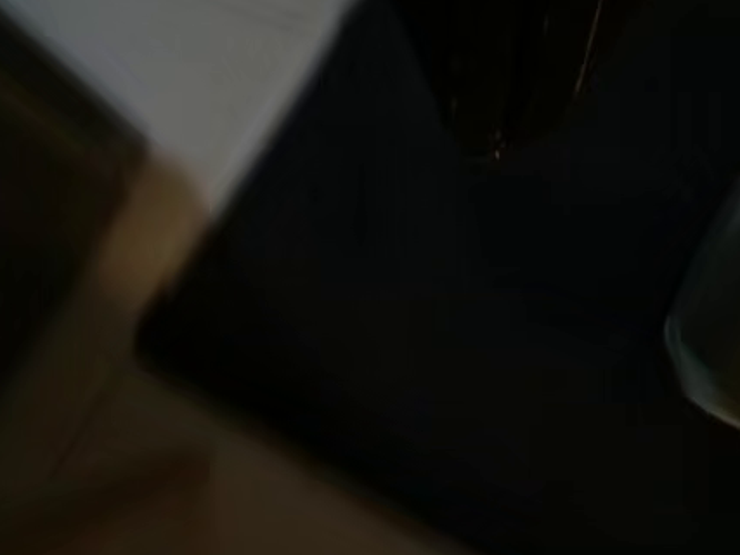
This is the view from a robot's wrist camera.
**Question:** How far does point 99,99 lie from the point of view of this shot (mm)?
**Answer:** 684

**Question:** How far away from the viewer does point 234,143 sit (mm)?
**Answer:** 755

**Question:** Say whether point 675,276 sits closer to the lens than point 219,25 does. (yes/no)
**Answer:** Yes.

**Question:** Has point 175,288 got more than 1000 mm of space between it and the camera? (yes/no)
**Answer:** No.

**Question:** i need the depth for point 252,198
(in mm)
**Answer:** 722

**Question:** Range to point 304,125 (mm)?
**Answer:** 733

